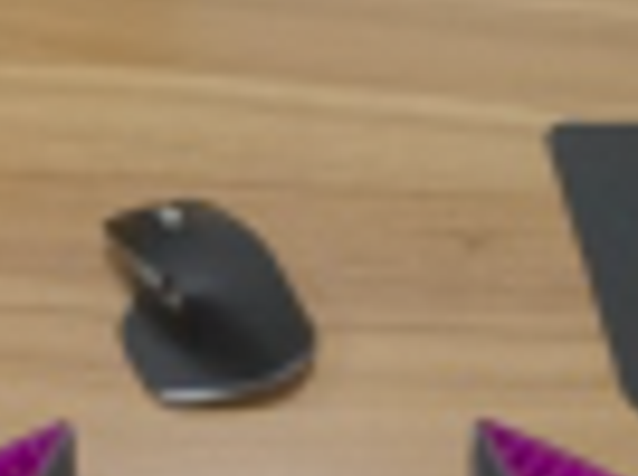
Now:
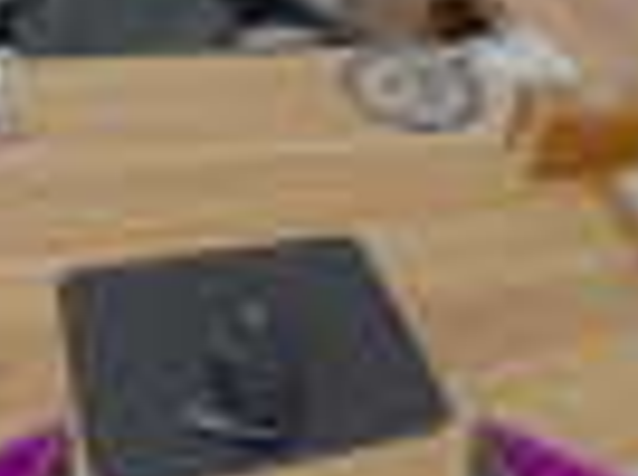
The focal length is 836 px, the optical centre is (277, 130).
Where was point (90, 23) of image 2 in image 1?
out of view
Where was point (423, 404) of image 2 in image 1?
out of view
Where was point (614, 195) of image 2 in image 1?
out of view
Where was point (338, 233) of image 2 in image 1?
out of view
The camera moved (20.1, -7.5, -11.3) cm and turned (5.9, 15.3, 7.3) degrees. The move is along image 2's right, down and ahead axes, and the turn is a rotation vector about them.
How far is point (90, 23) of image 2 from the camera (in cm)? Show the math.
Match in image 1: out of view, so can't triangulate
Depth: about 120.7 cm
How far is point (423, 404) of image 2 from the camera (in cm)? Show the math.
Match in image 1: out of view, so can't triangulate
Depth: about 56.8 cm
